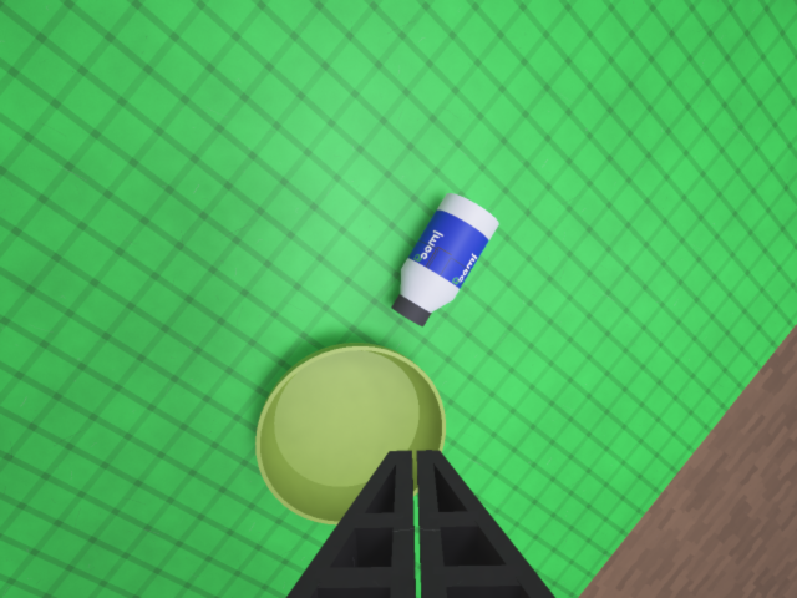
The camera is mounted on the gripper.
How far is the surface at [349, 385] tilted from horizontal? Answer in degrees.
0 degrees

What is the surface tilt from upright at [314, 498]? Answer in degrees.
18 degrees

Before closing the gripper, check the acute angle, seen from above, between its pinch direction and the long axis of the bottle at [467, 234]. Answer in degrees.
56 degrees

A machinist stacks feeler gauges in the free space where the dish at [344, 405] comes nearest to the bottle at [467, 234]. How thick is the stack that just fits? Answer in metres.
0.03 m

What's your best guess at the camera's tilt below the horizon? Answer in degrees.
73 degrees

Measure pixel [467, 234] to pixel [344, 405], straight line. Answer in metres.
0.17 m

